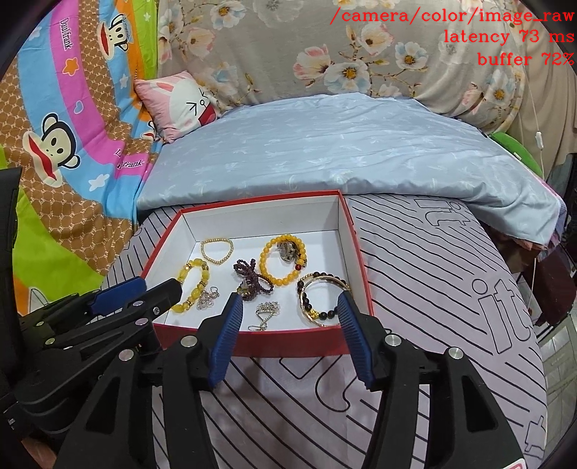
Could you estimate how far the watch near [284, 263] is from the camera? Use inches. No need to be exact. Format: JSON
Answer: {"estimate_in": 11}
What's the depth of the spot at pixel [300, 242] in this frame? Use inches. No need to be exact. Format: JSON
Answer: {"estimate_in": 11}
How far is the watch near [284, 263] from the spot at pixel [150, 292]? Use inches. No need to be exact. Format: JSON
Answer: {"estimate_in": 7}
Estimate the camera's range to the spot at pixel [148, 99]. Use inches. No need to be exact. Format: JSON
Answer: {"estimate_in": 25}
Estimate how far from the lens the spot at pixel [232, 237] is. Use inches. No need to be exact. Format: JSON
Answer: {"estimate_in": 13}
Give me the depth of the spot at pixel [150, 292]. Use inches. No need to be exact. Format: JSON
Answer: {"estimate_in": 5}
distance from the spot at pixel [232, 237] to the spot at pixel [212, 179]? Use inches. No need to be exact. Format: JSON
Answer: {"estimate_in": 7}
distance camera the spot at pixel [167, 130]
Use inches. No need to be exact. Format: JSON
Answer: {"estimate_in": 29}
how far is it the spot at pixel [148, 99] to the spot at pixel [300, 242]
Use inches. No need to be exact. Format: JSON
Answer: {"estimate_in": 36}
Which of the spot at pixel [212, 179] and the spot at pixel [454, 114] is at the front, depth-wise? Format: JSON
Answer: {"estimate": "spot at pixel [212, 179]"}
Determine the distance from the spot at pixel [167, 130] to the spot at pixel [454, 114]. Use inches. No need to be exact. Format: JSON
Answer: {"estimate_in": 53}
